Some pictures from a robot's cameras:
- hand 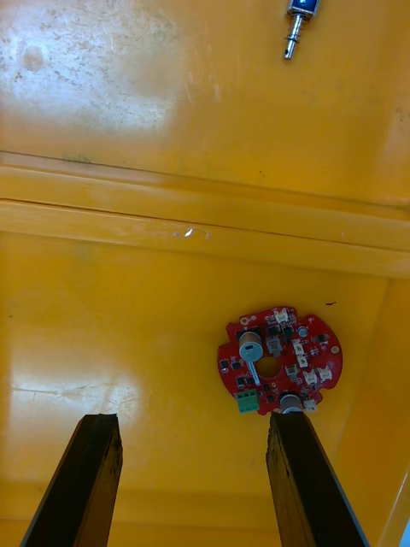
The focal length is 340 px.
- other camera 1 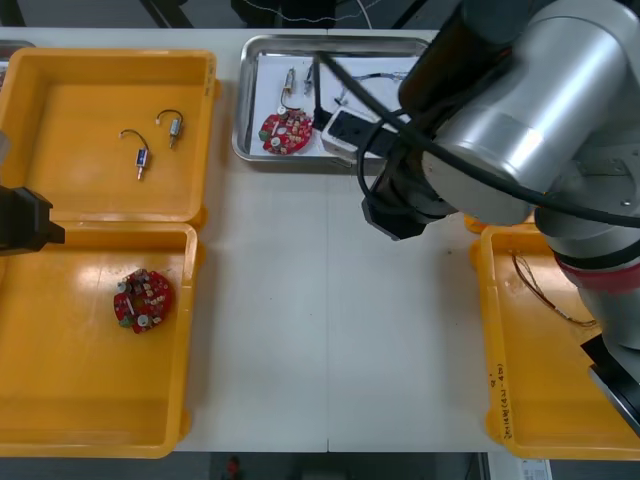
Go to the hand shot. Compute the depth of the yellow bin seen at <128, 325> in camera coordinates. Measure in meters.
0.25 meters.

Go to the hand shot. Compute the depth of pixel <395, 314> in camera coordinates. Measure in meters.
0.24 meters.

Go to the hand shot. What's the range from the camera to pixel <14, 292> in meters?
0.23 meters.

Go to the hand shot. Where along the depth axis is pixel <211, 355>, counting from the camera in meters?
0.26 meters.

